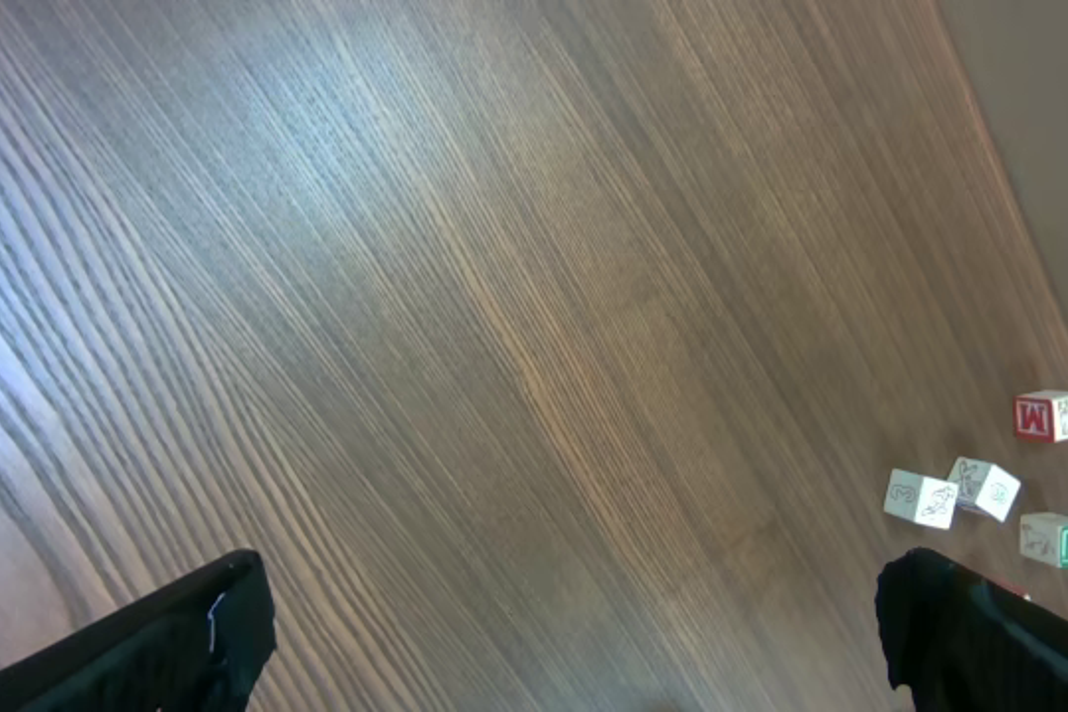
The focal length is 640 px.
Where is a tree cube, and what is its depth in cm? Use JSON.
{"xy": [1049, 412], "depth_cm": 44.3}
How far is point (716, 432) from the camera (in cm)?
39.7
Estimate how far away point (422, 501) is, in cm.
34.5
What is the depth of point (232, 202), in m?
0.317
